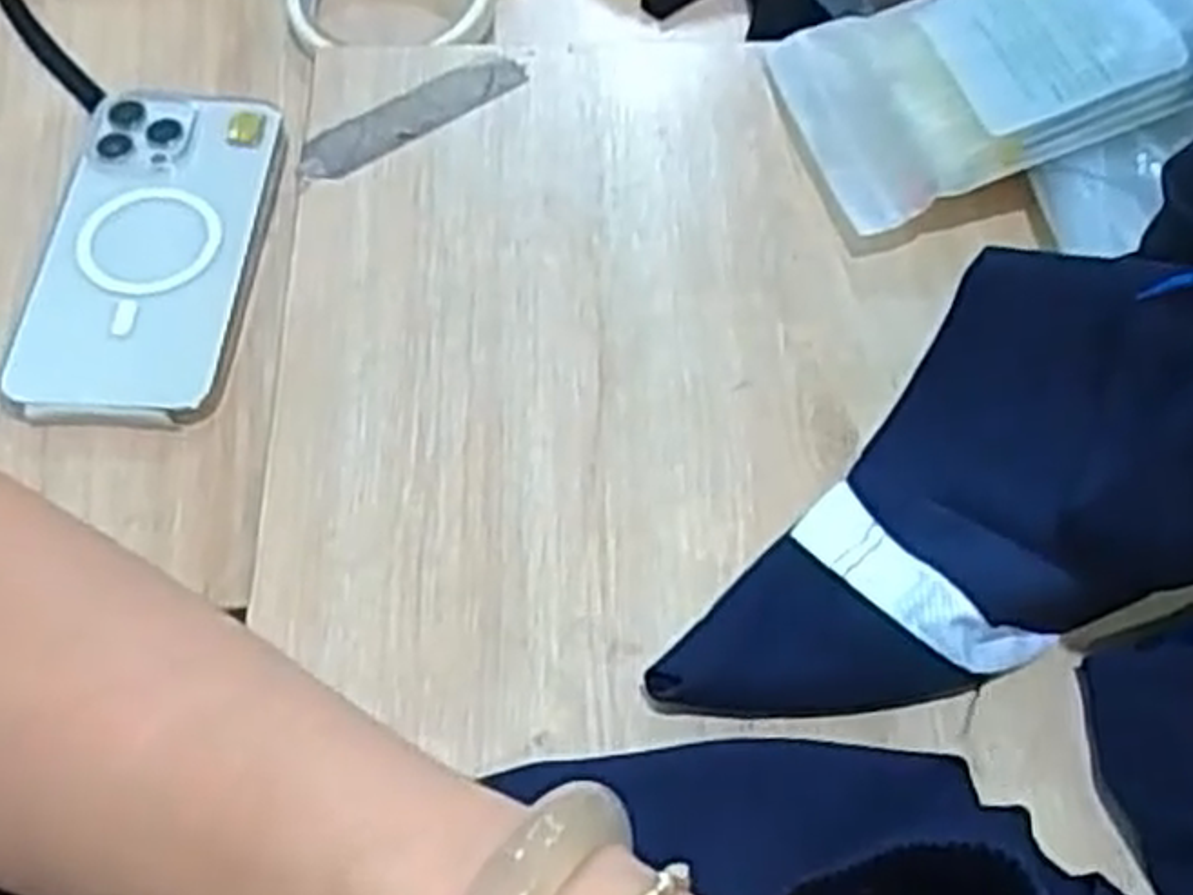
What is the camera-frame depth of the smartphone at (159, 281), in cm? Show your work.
Edges: (194, 98), (97, 423)
Real size across the view ~ 13.4 cm
Apparent size = sqrt((194 - 97)**2 + (423 - 98)**2) = 339 px
Focal length ~ 1300 px
Distance from the camera = focal length * real size / apparent size = 1300 * 13.4 / 339 = 51.4 cm
